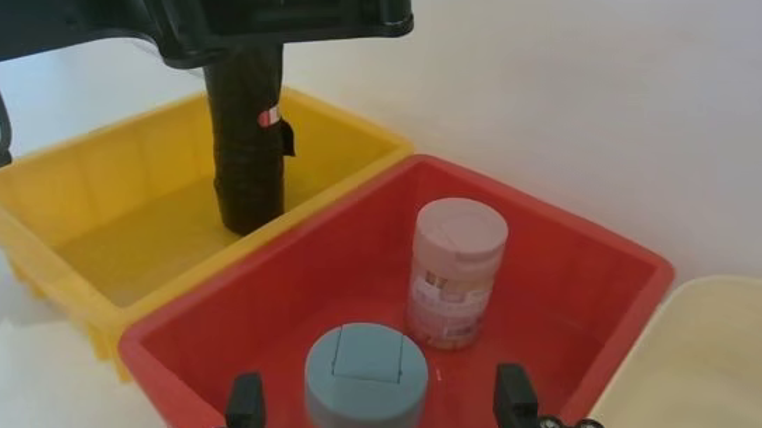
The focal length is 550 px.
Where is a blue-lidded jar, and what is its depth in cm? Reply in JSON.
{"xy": [365, 383], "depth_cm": 21.3}
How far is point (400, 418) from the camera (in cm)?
20.7
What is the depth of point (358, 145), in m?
0.403
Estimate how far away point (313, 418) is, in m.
0.217
